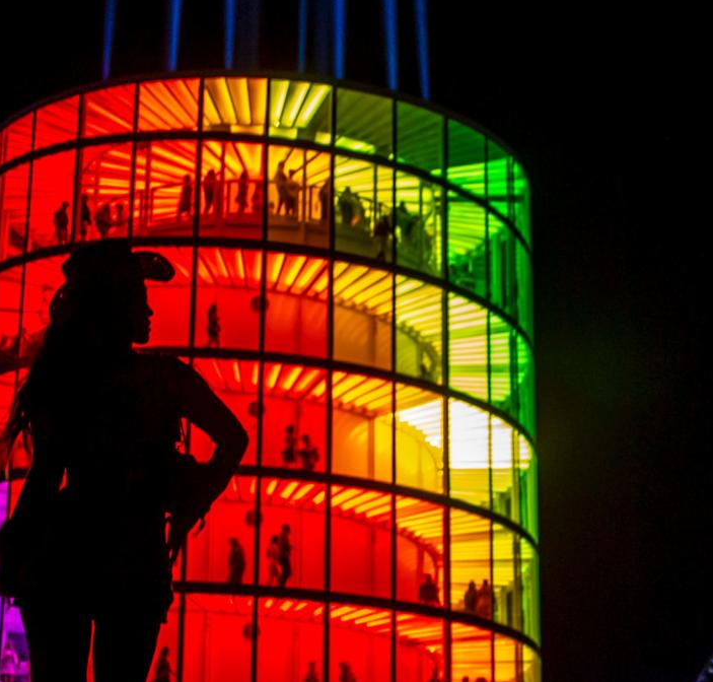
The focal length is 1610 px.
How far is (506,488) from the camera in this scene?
4266cm

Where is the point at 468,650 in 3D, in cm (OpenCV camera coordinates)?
(290, 803, 4188)

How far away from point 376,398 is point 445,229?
487 centimetres

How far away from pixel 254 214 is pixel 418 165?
5.98m

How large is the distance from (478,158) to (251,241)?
341 inches

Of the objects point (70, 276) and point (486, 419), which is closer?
point (70, 276)

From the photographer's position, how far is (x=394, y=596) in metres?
37.9

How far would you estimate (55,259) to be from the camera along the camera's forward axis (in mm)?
39734

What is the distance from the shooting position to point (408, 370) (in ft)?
136

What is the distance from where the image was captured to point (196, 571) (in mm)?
37089

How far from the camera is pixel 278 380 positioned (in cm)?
3908

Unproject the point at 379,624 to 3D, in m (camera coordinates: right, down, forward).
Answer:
(0.56, 6.82, 38.85)

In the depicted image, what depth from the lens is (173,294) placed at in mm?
39947

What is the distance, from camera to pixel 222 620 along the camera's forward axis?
3706cm

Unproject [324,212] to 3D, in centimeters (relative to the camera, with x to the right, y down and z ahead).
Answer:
(-80, -319, 4020)

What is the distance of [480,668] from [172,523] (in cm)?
3826

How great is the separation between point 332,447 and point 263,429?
1761 mm

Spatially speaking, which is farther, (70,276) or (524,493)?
(524,493)

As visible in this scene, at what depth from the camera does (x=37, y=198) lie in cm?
4213

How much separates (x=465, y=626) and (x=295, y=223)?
35.6 feet
